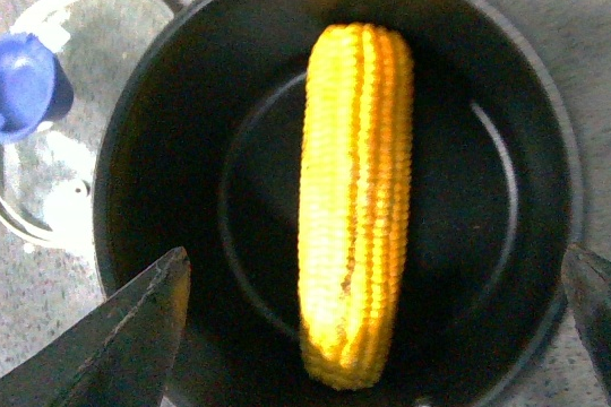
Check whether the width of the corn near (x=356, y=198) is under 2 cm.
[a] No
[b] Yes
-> [a] No
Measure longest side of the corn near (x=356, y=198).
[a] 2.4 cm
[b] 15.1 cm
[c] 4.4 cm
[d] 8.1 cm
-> [b] 15.1 cm
